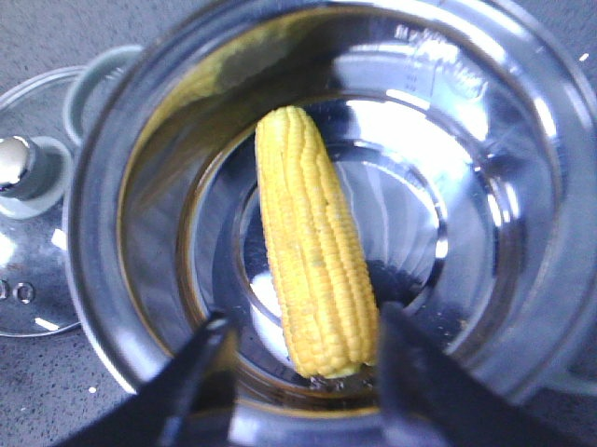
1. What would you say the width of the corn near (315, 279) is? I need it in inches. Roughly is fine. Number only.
2
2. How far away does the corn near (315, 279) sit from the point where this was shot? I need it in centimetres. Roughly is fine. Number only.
22
